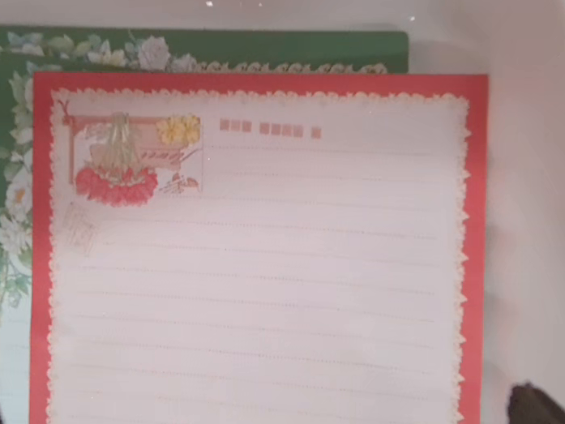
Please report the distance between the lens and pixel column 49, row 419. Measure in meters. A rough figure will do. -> around 0.24 meters
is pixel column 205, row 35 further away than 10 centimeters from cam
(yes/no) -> yes
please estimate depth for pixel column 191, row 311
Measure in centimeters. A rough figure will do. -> around 23 centimeters
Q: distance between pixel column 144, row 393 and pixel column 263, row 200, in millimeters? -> around 87 millimeters
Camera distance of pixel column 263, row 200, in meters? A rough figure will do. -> around 0.22 meters
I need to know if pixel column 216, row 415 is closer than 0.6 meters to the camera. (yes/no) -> yes
